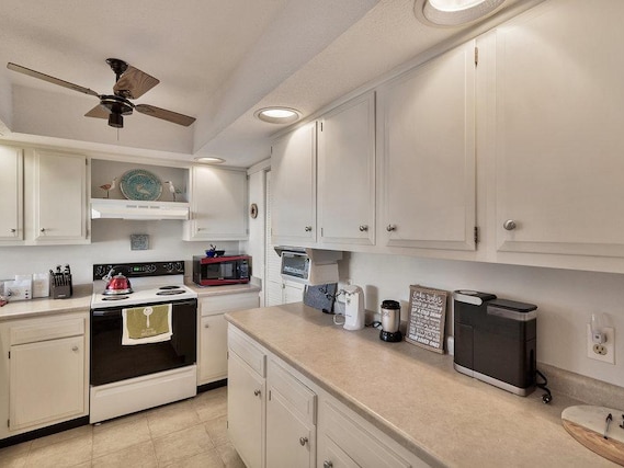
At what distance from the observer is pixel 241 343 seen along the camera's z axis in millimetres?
2016

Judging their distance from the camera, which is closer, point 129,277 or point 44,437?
point 44,437

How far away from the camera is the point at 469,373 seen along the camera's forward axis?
1274mm

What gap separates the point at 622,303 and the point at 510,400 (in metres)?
0.48

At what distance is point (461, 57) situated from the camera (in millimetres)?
1157

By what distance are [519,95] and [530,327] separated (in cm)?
81

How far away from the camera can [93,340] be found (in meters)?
2.52

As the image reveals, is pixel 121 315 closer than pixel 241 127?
No

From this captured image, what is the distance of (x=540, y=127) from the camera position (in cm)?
95

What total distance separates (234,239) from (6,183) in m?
1.92

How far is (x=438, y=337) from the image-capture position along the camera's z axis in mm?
1523

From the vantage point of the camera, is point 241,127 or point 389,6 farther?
point 241,127

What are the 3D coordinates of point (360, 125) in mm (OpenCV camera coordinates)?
(246, -551, 1601)

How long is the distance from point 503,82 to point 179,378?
10.3 ft

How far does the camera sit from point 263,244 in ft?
10.9

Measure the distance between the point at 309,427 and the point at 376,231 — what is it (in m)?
0.92

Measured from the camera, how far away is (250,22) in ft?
5.38

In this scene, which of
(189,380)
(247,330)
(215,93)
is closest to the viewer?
(247,330)

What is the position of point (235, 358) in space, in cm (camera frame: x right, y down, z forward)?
(-51, 83, 211)

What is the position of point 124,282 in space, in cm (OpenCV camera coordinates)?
(-172, 44, 290)

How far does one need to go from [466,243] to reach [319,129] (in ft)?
3.67

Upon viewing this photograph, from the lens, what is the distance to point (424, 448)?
87 centimetres

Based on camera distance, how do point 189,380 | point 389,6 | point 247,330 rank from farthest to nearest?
point 189,380 > point 247,330 > point 389,6
